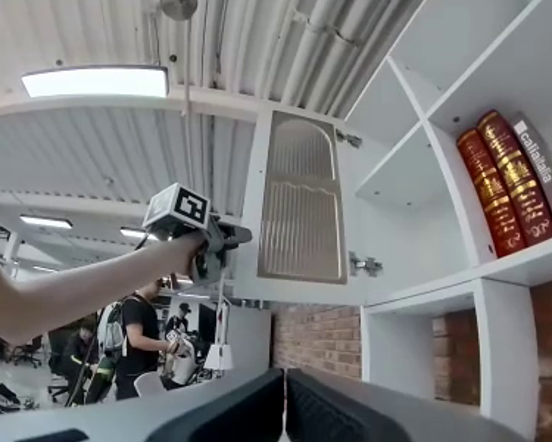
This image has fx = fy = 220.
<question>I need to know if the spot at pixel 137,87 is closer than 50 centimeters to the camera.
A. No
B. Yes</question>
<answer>A.</answer>
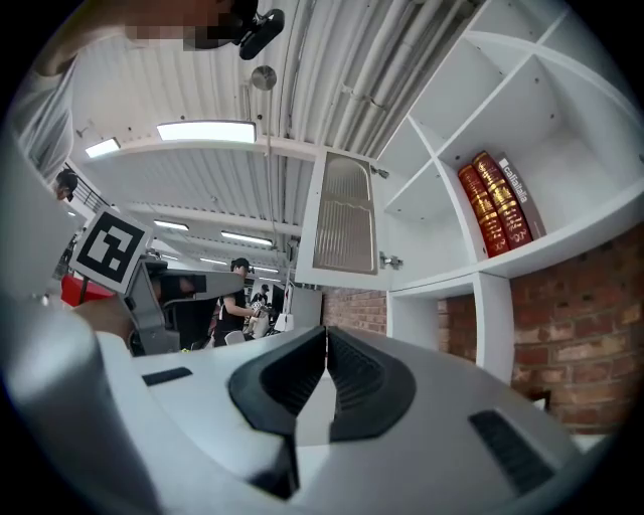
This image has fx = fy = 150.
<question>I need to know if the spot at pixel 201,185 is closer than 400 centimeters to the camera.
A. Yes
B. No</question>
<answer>A.</answer>
